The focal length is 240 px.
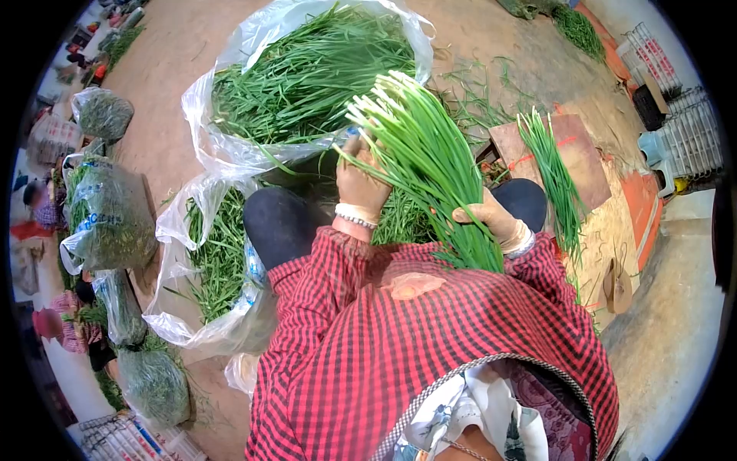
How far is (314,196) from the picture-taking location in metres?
0.794

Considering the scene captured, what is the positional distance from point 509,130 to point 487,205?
1.259 ft

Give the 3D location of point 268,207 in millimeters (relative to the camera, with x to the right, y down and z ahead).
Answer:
(-187, -49, 400)

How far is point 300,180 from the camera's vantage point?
78.2cm

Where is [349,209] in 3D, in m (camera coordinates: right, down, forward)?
(-0.033, -0.035, 0.345)

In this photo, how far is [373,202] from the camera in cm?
35.4

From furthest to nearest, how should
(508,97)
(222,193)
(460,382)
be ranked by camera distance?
(508,97) → (222,193) → (460,382)

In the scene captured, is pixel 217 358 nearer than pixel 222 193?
No

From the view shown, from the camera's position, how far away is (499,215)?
0.940 ft

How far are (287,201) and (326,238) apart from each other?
156mm

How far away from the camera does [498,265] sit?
1.032 feet

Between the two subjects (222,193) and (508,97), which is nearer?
(222,193)

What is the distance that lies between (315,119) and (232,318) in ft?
1.714

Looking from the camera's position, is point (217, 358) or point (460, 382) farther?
point (217, 358)

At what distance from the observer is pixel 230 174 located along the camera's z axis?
43.3 centimetres

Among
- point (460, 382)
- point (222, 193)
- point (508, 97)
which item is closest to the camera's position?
point (460, 382)

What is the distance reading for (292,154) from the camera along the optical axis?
0.445 metres

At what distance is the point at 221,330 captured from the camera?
465mm

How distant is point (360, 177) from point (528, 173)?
45.8 cm

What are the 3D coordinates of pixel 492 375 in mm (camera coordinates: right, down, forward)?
(112, 131, 167)

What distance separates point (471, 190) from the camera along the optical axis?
0.292m

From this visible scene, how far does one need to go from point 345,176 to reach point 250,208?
198mm

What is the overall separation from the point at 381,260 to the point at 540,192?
35.2 centimetres
